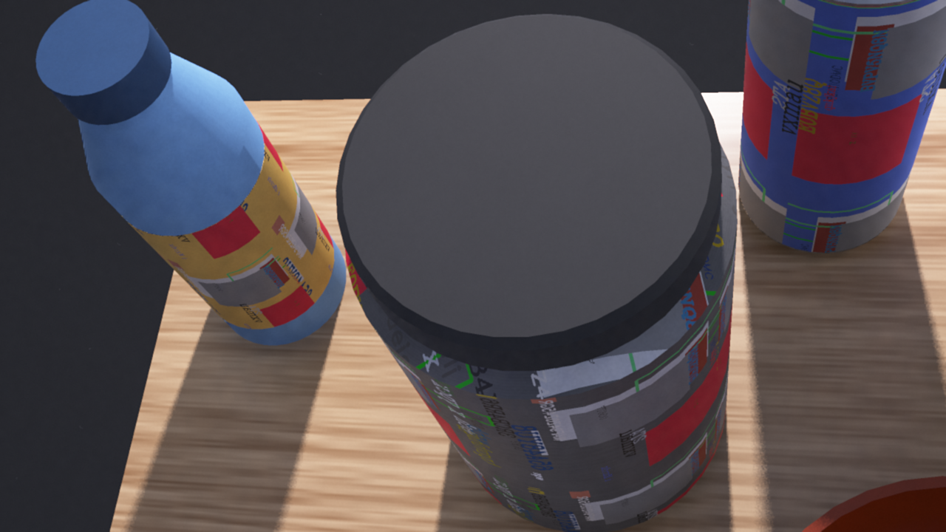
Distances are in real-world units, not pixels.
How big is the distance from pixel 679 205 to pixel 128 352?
3.833ft

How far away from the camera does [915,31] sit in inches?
10.15

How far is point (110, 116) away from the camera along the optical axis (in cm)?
27.4

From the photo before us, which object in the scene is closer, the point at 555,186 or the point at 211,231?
the point at 555,186

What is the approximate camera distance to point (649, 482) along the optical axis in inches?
11.64

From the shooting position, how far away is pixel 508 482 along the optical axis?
0.294 meters

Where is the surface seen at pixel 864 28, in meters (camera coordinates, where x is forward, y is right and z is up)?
(0.255, 0.091, 0.055)

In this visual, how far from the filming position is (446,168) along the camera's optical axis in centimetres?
22.7

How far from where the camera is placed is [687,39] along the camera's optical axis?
4.384 ft

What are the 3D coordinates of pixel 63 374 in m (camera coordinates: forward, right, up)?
(1.291, -0.482, -0.128)

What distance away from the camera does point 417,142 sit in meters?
0.231

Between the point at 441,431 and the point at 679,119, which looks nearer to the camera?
the point at 679,119

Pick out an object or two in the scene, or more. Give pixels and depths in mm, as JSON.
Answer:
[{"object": "jar", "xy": [550, 261], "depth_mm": 213}]

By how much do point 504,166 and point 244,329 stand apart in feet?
0.586

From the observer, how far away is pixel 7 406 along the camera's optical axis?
128.6 centimetres

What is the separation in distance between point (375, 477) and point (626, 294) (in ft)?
0.570

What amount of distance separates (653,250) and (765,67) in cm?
10.5

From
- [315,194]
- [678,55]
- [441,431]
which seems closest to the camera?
[441,431]
